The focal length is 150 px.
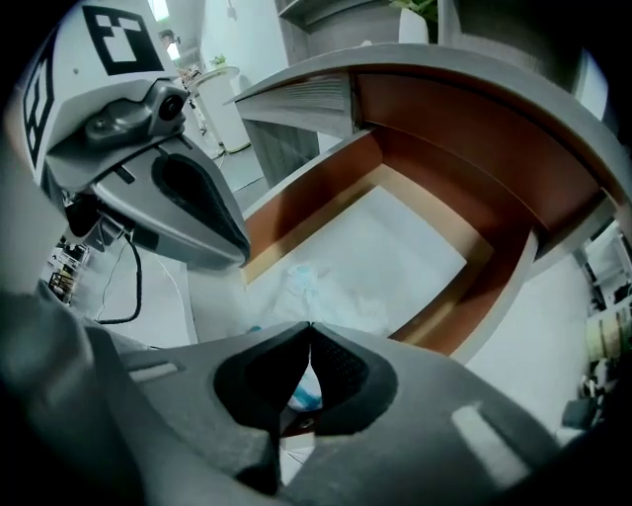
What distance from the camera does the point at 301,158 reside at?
2.418ft

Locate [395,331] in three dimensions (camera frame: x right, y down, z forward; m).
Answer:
(0.068, 0.066, 0.106)

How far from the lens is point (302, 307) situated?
131mm

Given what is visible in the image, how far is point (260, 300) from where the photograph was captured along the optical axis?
0.493 ft

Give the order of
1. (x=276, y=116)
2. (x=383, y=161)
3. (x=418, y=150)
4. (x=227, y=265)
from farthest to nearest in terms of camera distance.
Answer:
(x=276, y=116) > (x=383, y=161) > (x=418, y=150) > (x=227, y=265)

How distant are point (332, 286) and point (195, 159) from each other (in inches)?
6.07

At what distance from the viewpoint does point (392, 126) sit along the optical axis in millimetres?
108

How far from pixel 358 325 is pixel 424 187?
0.558 feet

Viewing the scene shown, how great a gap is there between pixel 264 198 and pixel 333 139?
34.30 inches

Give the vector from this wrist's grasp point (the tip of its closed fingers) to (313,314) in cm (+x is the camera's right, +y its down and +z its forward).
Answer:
(0.7, 0.2, 2.0)

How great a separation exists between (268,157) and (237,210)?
70.3cm

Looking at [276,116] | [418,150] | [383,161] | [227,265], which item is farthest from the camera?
[276,116]

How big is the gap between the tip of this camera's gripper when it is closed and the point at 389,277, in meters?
0.079

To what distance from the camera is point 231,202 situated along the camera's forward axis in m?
0.114

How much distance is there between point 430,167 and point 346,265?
13.7cm

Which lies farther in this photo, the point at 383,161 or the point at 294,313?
the point at 383,161

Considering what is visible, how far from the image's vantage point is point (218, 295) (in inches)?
4.95

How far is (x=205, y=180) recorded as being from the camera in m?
0.092

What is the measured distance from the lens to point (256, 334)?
0.082 meters

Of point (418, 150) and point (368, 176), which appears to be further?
point (368, 176)

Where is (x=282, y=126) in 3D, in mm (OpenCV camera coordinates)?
(-138, -573, 559)

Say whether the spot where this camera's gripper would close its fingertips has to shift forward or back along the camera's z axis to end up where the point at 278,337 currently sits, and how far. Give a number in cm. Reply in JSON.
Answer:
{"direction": "back", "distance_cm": 2.5}

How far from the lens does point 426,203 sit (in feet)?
0.458

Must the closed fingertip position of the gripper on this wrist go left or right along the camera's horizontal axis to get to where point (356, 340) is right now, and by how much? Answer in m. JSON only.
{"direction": "right", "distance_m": 0.032}

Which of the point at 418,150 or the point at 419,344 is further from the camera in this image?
the point at 418,150

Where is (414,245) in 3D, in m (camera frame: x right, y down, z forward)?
(0.091, -0.006, 0.119)

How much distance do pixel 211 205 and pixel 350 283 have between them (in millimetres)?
131
